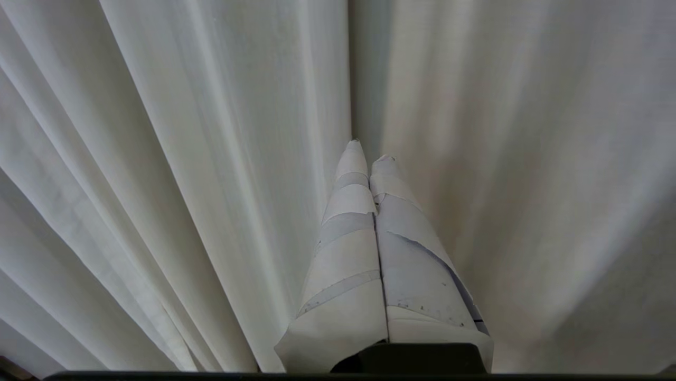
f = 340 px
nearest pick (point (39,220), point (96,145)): Point (96,145).
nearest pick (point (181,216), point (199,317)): Point (181,216).
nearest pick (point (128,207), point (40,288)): Point (128,207).
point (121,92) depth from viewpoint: 37.7 cm.
